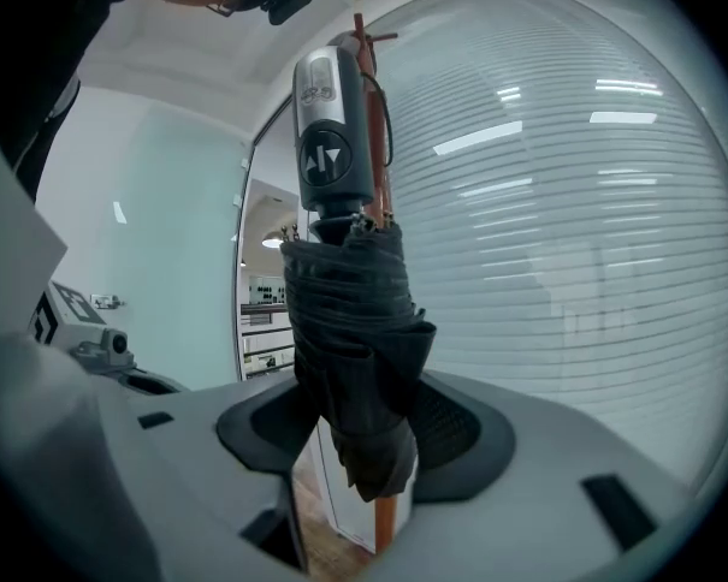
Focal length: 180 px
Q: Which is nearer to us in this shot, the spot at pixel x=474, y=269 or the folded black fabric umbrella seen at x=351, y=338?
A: The folded black fabric umbrella seen at x=351, y=338
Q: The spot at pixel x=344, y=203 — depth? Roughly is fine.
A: 8 centimeters
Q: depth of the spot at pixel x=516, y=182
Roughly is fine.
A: 20 centimeters
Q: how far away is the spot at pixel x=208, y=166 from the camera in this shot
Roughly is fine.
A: 86 centimeters
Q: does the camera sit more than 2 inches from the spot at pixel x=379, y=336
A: Yes
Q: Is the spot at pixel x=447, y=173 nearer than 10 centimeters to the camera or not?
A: No
